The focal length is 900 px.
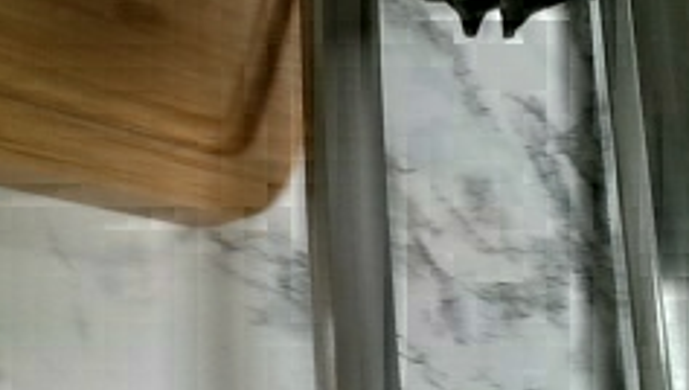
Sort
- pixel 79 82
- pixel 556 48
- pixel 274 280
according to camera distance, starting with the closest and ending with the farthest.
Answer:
1. pixel 79 82
2. pixel 274 280
3. pixel 556 48

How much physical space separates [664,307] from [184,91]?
0.623 ft

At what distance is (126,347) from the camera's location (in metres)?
0.224

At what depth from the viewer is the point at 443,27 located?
30.8 centimetres

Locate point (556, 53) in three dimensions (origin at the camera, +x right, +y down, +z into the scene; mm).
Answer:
(80, -54, 340)

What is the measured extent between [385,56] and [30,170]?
13.3 cm

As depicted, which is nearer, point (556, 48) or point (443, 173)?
point (443, 173)

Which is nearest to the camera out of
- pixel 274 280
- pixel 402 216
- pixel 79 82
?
pixel 79 82

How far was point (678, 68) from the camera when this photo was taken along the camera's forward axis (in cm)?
32.6

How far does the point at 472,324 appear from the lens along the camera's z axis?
0.972ft

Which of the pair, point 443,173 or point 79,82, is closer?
point 79,82

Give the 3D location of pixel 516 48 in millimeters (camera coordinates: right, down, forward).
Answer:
(63, -54, 327)

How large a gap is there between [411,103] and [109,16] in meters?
0.115

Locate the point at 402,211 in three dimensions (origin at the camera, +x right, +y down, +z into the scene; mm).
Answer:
(19, 5, 288)

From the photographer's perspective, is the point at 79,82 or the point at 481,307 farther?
the point at 481,307

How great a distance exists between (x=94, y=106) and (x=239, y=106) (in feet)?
0.129

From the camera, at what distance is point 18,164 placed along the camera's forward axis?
19.6 centimetres

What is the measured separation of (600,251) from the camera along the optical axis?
1.111 ft

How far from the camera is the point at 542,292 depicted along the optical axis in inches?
12.46

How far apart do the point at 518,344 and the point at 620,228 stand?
0.066m

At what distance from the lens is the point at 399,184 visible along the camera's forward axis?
289mm

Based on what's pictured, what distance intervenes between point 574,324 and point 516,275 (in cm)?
3.3

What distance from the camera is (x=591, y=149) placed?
0.343 m
